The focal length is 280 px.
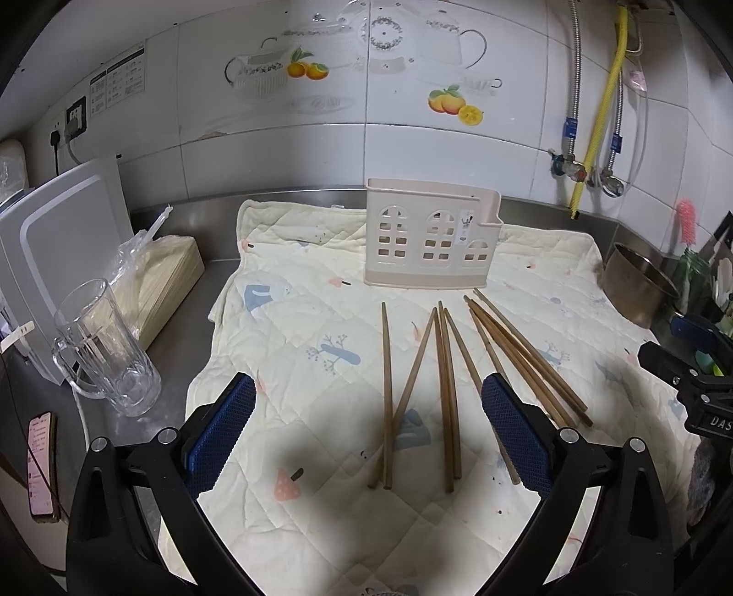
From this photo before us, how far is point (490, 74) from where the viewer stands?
338mm

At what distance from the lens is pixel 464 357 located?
30.3 centimetres

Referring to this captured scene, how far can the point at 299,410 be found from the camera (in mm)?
244

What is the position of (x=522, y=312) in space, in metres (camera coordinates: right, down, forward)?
(0.225, 0.024, 0.372)

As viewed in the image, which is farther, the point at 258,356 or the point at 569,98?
the point at 569,98

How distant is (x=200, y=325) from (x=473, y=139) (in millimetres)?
524

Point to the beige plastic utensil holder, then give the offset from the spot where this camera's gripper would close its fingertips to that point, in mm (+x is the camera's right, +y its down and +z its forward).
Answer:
(426, 236), offset (76, -114, 232)

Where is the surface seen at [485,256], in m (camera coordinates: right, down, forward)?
(0.171, -0.059, 0.389)

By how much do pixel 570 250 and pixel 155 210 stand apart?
854 millimetres

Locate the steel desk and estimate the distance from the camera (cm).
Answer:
(216, 271), 44.9 cm

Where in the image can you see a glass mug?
(108, 349)

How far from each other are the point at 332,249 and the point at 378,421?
0.302m

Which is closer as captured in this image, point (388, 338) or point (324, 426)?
point (324, 426)

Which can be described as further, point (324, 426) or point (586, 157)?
point (586, 157)

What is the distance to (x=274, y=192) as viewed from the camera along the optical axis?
0.423 metres

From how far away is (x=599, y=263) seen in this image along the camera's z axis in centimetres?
49.9

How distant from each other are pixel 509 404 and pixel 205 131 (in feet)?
1.758

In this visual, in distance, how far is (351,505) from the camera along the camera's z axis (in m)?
0.174

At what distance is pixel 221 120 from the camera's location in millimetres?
357

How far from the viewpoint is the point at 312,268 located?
1.407 ft
